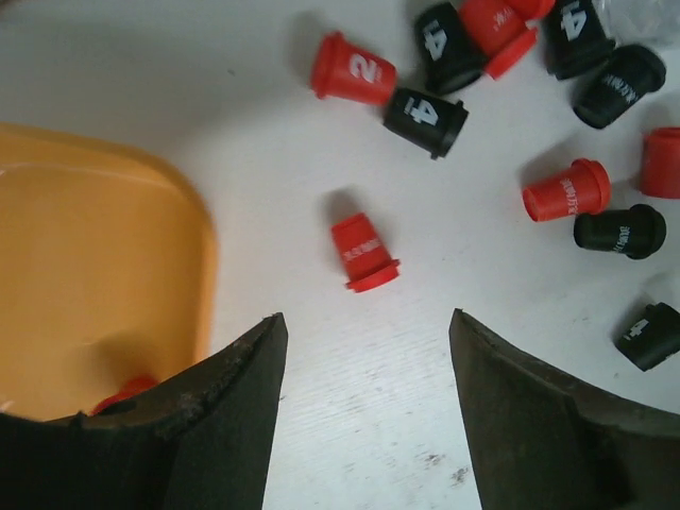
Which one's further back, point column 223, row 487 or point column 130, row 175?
point column 130, row 175
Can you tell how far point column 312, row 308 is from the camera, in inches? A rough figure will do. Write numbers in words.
eleven inches
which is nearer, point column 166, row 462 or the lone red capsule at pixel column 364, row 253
point column 166, row 462
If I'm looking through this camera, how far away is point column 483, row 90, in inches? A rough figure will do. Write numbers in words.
ten inches
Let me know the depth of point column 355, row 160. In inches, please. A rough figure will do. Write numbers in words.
ten inches
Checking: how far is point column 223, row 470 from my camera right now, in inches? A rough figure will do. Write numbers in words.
three inches
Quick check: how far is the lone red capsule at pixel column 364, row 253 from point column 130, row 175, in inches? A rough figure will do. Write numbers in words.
six inches
